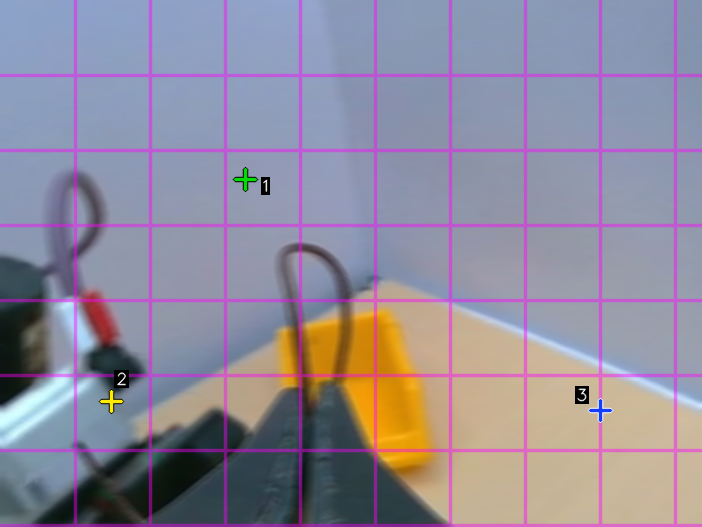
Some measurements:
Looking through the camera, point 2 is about 229 millimetres away.
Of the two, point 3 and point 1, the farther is point 1.
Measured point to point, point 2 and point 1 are 639 millimetres apart.
